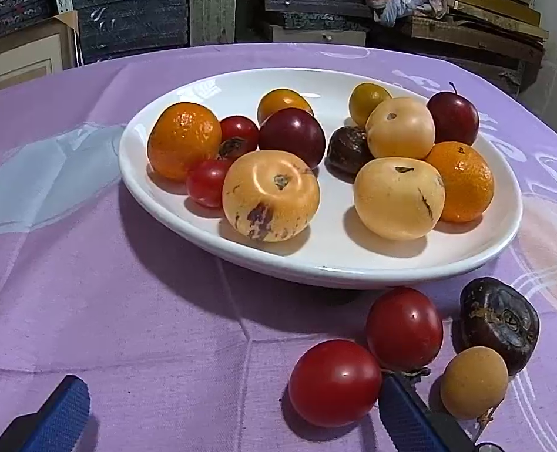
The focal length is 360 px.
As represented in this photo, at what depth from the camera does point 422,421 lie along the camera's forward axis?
0.08 m

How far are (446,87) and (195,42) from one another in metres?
0.99

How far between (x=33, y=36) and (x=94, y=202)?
1.18 m

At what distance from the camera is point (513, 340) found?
0.13 meters

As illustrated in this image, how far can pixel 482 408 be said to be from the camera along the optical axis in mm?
109

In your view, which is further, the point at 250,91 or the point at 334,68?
the point at 334,68

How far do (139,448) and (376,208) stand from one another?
144 millimetres

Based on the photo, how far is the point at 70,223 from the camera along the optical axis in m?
0.20

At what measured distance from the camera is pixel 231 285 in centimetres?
16.7

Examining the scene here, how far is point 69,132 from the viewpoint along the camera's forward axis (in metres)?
0.30

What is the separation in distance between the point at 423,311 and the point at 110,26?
133.5 cm

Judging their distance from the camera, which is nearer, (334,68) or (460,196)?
(460,196)

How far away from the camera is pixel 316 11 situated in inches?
44.50

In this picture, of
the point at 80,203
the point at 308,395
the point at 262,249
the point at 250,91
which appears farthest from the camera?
the point at 250,91

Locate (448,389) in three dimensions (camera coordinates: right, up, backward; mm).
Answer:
(67, -59, -117)

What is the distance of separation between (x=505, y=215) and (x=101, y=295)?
0.719ft

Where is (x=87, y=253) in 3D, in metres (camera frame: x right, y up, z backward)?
(-0.104, -0.013, -0.178)

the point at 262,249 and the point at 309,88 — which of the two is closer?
the point at 262,249

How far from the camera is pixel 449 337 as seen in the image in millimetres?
150

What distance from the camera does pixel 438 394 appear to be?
0.422 feet

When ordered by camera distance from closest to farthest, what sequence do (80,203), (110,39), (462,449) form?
(462,449) → (80,203) → (110,39)

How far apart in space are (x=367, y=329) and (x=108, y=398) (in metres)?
0.10

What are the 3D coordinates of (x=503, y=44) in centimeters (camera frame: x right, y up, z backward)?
(93.7, 77.1, -113.7)
